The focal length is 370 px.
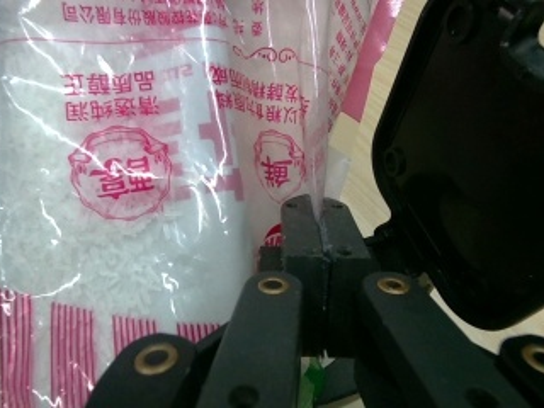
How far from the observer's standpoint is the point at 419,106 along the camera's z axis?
10.5cm

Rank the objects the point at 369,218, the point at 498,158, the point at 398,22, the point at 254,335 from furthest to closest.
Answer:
1. the point at 398,22
2. the point at 369,218
3. the point at 498,158
4. the point at 254,335

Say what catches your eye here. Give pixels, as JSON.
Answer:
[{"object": "bag", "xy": [116, 170]}]

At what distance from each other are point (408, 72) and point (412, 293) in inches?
2.63

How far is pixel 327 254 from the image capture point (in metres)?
0.083

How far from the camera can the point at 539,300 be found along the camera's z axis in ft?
0.269

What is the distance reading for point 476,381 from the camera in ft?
0.156

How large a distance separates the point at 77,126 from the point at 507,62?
13.1 cm

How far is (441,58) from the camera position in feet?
0.306

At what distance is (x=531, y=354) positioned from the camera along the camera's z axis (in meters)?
0.055

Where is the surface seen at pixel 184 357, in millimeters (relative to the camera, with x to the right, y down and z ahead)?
(-13, 23, 56)

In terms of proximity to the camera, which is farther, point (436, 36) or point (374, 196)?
point (374, 196)

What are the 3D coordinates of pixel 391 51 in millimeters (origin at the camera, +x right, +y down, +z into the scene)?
(115, -146, 351)

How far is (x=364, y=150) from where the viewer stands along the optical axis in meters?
0.274

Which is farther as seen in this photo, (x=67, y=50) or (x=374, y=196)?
(x=374, y=196)

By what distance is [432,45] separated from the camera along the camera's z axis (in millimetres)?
95

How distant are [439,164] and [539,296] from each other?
41mm

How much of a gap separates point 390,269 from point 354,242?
34 mm
